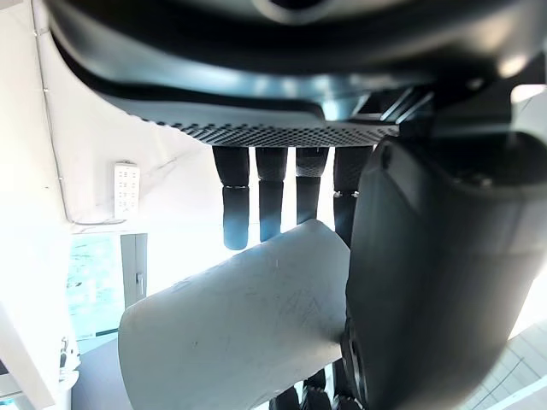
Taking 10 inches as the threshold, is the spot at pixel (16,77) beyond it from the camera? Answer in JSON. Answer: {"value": true}
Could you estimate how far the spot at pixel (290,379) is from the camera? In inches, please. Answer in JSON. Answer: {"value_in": 4.6}
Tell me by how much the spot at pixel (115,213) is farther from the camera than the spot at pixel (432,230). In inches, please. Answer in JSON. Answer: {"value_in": 32.9}
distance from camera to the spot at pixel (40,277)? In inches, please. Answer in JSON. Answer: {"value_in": 20.5}
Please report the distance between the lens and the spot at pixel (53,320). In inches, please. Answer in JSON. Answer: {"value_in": 22.8}
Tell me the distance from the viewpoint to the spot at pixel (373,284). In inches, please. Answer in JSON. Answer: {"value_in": 2.5}
